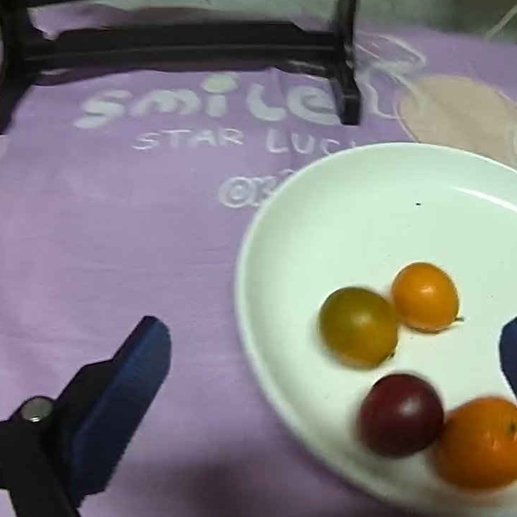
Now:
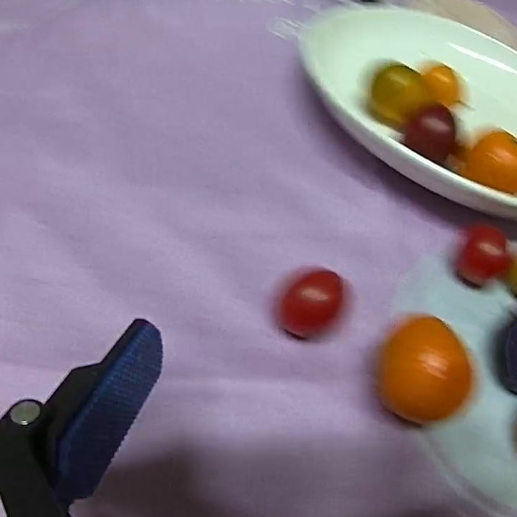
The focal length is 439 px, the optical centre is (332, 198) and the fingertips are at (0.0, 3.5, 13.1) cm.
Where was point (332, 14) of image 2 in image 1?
[291, 176]
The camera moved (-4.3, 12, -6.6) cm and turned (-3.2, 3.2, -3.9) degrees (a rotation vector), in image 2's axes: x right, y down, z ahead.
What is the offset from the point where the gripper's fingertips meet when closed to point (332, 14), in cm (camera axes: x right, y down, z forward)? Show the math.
Same point in image 1: (291, 176)
Lens distortion: too large to triangulate
Depth by eye ≈ 32.5 cm
Right of the camera ≈ 0.0 cm
Down from the camera ≈ -14.5 cm
From the fingertips = (right, down, depth) - fingertips = (0.0, -14.5, 32.5) - (0.0, 3.5, 13.1) = (0.0, -18.0, 19.4) cm
Between the fingers? no
